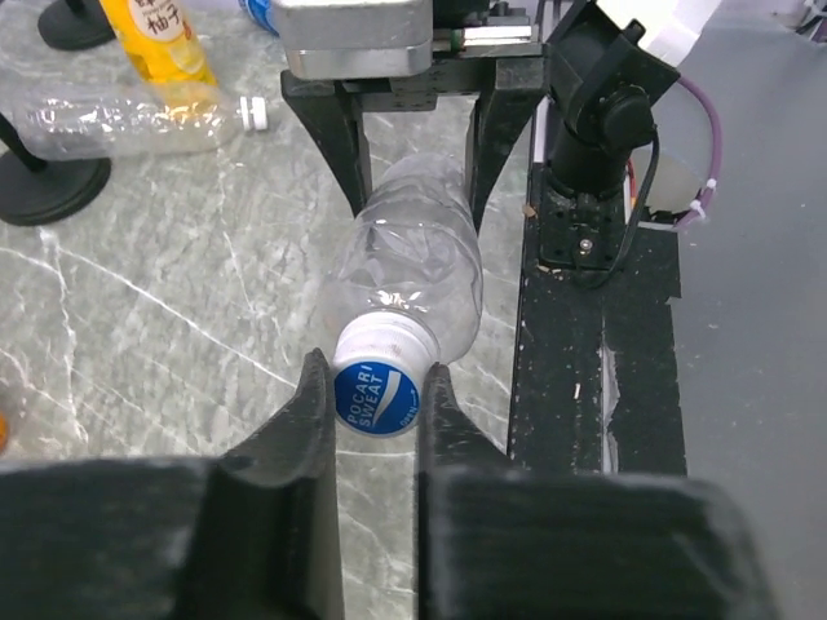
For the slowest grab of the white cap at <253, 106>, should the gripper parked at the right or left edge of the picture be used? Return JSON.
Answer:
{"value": "right"}
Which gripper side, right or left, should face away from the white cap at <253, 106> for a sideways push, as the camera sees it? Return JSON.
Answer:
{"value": "right"}
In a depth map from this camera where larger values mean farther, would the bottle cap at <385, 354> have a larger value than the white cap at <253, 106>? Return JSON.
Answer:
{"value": "no"}
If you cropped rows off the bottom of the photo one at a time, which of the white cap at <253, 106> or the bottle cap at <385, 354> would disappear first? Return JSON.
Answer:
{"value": "the bottle cap"}
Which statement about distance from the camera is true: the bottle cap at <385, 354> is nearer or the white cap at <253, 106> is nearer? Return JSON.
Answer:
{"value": "the bottle cap is nearer"}
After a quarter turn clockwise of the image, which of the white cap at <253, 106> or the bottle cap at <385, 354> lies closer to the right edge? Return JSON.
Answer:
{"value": "the white cap"}
